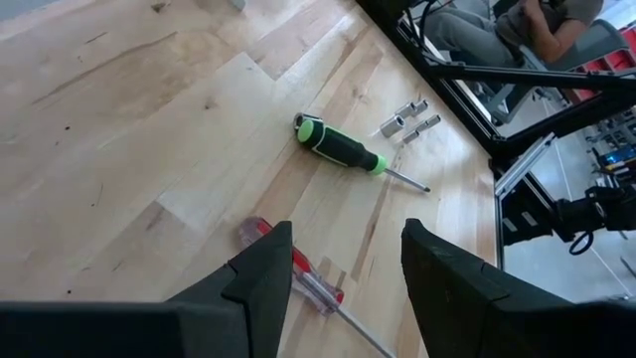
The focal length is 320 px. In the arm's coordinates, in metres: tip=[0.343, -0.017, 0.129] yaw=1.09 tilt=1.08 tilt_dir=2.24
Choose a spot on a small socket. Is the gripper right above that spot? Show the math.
Small socket: at (392, 125)
Spot straight below the gripper: (202, 309)
Offset right in the image: about 0.191 m
Offset up in the image: about 0.248 m
Image right, in the arm's axes = (cos(yaw), sin(yaw)) = (cos(1.09), sin(1.09)) = (0.462, 0.887)
Image up, in the arm's axes = (-sin(yaw), cos(yaw)) = (-0.887, 0.462)
Move = offset right * image right + offset up * image up = 0.191 * (0.462, 0.887) + 0.248 * (-0.887, 0.462) = (-0.132, 0.284) m
Goal = tip + move = (0.343, -0.017) + (-0.132, 0.284) = (0.211, 0.267) m
Length of the move = sqrt((-0.132)^2 + 0.284^2) = 0.313 m
Lined up (within 0.02 m)? 0.313 >= 0.02, so no
